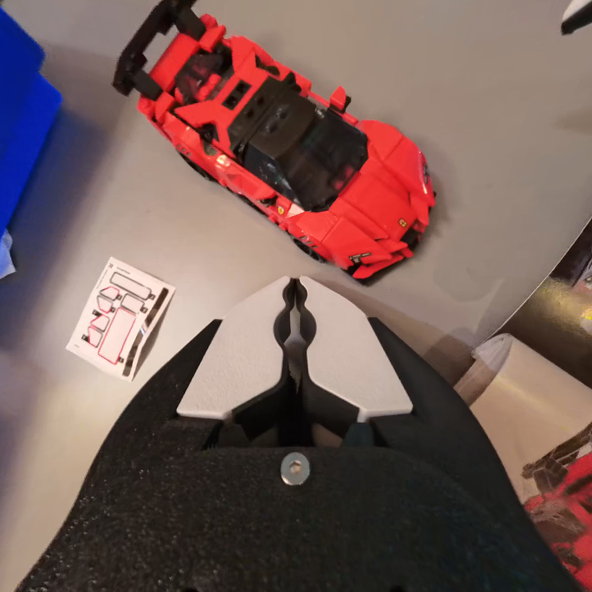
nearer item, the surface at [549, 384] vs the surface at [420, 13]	The surface at [549, 384].
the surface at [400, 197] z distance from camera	4.7 inches.
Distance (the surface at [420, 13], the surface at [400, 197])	5.3 inches.
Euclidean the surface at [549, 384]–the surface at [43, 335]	11.0 inches.
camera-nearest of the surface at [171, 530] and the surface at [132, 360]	The surface at [171, 530].
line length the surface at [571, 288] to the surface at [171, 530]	6.7 inches.
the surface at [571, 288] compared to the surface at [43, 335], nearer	The surface at [571, 288].
